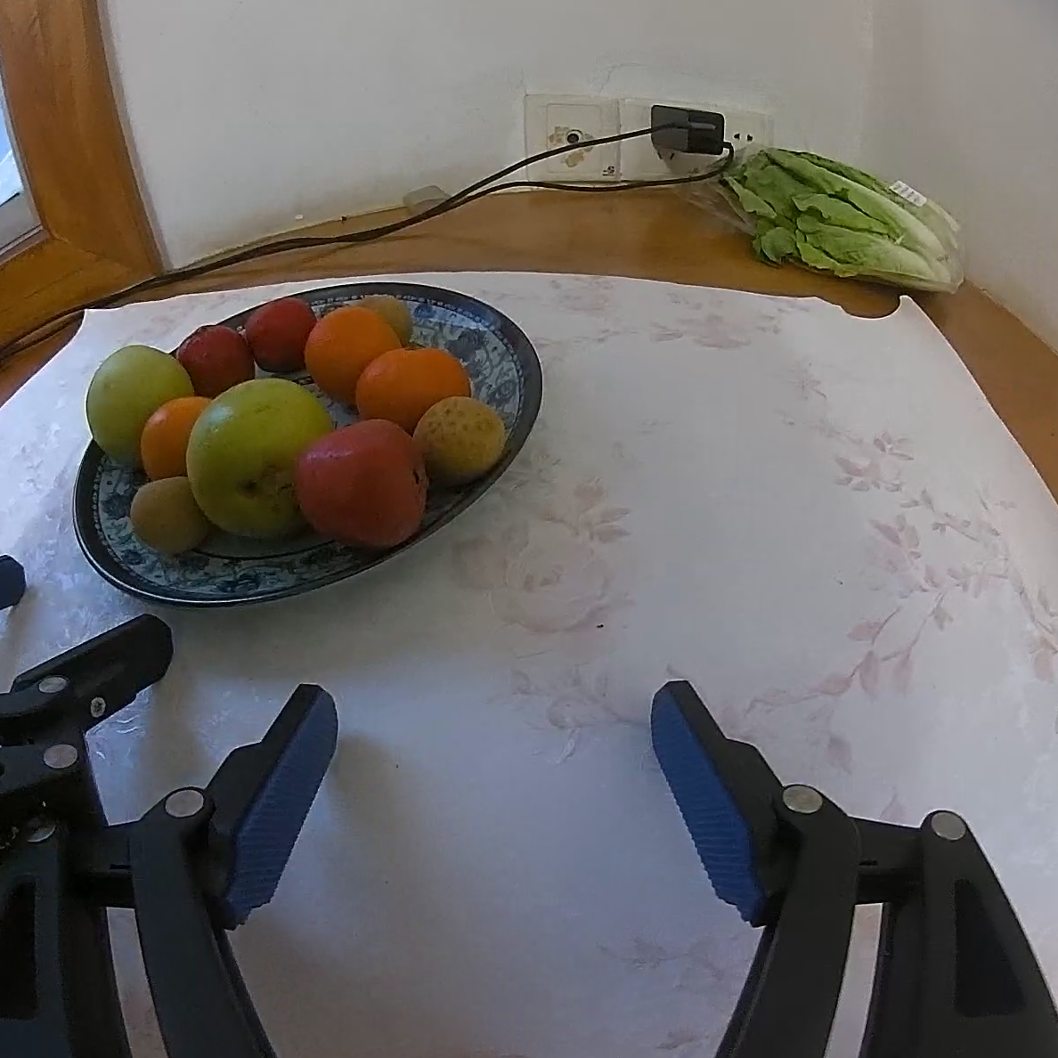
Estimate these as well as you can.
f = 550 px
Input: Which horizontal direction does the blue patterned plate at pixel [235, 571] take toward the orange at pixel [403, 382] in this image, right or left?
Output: right
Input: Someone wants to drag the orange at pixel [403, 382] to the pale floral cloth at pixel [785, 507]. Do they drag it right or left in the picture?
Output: right
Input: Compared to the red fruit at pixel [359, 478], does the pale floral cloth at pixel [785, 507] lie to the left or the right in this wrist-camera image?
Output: right
